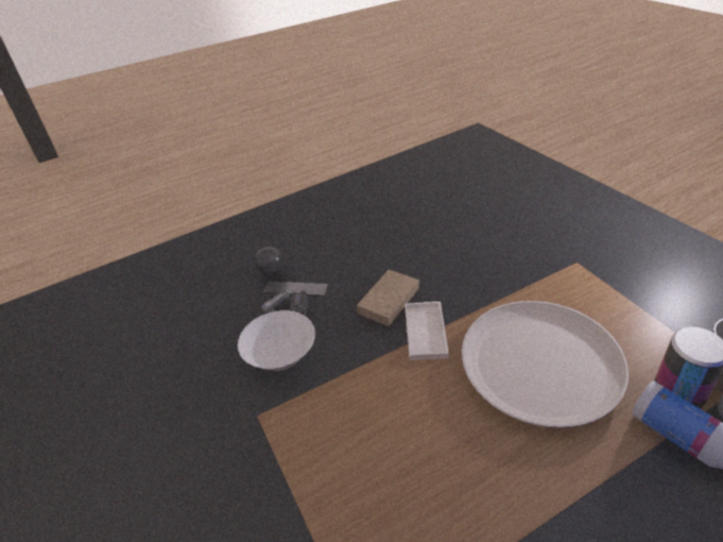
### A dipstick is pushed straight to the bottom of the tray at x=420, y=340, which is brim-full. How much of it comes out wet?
~1 cm

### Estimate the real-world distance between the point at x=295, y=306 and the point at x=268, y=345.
~9 cm

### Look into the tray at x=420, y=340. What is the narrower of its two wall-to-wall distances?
~6 cm

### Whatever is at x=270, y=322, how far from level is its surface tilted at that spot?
~55°

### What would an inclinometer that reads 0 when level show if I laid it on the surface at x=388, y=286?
~0°

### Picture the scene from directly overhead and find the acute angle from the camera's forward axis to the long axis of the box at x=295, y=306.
~3°

